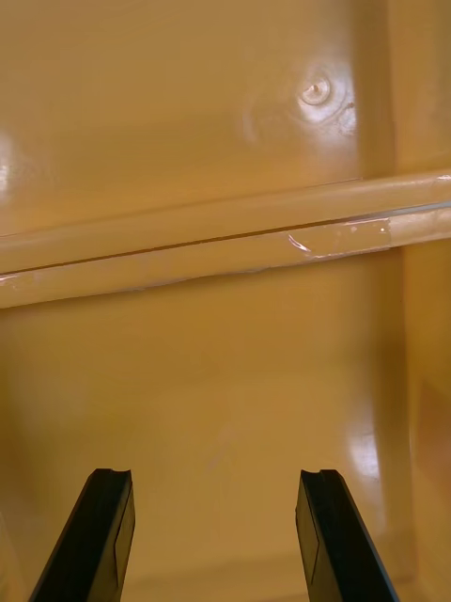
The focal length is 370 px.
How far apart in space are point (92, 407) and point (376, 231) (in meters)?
0.21

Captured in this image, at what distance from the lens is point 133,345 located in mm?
245

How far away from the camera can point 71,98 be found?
21.4cm

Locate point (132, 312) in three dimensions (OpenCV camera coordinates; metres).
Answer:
(-0.055, 0.008, 0.241)

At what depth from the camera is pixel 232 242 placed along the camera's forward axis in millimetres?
172

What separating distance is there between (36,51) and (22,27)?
1.3cm

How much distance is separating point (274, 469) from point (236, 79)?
26.0 cm

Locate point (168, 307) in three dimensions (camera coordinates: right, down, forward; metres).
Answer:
(-0.032, 0.004, 0.241)

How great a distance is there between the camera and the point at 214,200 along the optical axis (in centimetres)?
22.9

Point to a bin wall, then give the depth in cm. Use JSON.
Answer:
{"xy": [226, 250], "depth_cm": 17.2}

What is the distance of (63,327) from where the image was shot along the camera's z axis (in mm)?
241

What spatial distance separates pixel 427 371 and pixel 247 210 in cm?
16.6

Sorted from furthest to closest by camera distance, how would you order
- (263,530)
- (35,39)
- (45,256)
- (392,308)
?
(263,530)
(392,308)
(35,39)
(45,256)

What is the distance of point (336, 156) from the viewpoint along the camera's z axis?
228 millimetres

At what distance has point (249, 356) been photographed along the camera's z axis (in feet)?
0.82

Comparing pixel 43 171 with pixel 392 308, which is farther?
pixel 392 308

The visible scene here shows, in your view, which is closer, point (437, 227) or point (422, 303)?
point (437, 227)

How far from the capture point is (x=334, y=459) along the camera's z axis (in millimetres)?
269
